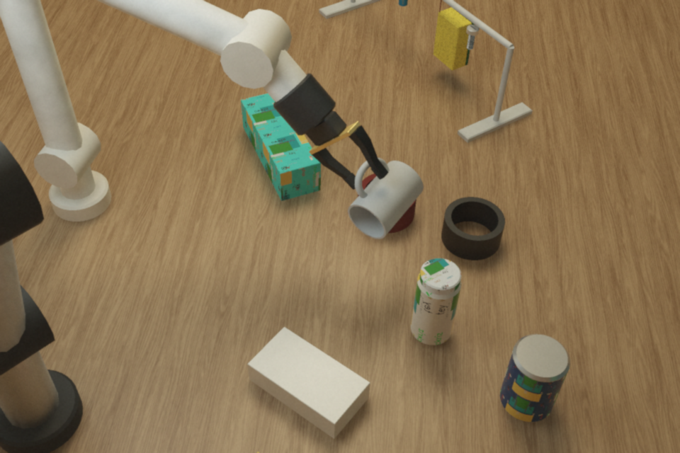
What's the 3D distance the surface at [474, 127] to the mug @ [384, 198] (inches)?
About 18 inches.
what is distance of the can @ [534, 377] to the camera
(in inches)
About 40 inches.
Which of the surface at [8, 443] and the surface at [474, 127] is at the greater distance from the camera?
The surface at [474, 127].
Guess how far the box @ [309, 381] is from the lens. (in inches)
About 43 inches.
